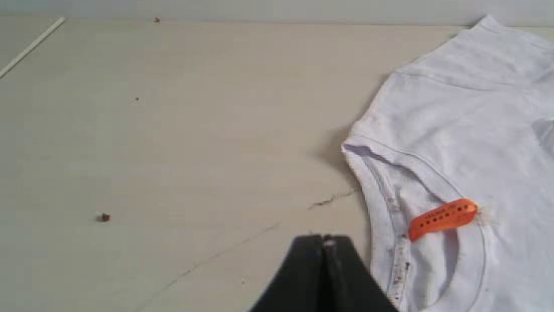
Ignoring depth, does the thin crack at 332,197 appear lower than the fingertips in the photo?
No

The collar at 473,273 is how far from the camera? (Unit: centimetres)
About 32.8 cm

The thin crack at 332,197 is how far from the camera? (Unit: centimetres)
About 38.8 cm

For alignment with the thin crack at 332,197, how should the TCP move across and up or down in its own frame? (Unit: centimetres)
Right: 0.8 cm and down: 10.7 cm

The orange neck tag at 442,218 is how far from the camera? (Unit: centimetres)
About 34.9 cm

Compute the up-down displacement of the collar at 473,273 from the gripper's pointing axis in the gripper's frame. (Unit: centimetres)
Down: 12.6 cm

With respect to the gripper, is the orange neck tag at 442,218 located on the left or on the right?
Right

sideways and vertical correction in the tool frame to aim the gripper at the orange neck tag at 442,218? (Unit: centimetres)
Right: 8.5 cm and down: 10.2 cm

